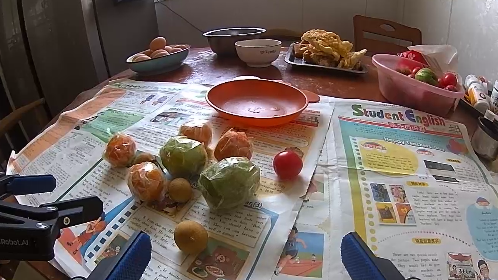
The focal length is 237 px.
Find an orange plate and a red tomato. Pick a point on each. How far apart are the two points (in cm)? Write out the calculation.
Orange plate: pixel (256, 102), depth ≈ 37.2 cm
Red tomato: pixel (287, 164), depth ≈ 22.7 cm
Gap in the image plane ≈ 10.6 cm
Depth gap = 37.2 - 22.7 = 14.5 cm
Straight-line distance = √(gap in the image plane² + depth gap²) = √(10.6² + 14.5²) = 18.0 cm
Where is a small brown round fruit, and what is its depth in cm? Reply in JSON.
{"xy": [191, 236], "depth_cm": 16.7}
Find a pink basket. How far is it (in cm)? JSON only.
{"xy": [416, 84], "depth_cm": 29.2}
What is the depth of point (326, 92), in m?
0.412
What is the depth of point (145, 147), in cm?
29.4
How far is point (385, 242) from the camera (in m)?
0.171
